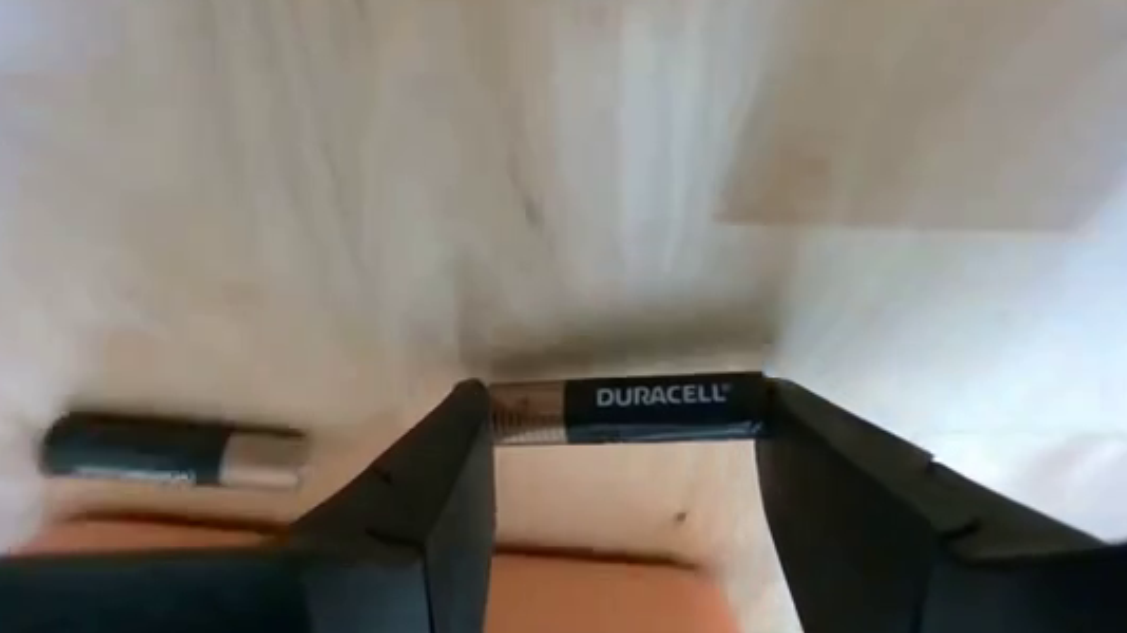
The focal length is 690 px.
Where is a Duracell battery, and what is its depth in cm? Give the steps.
Location: (121, 446)
Endpoints: (43, 441), (304, 460)
Apparent size = sqrt((304 - 43)^2 + (460 - 441)^2) = 262 px
Physical size ≈ 4.2 cm
Distance = focal length * physical size / apparent size = 690 * 4.2 / 262 = 11.1 cm
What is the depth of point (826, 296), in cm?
8.7
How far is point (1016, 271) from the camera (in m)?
0.085
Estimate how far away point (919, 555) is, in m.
0.062
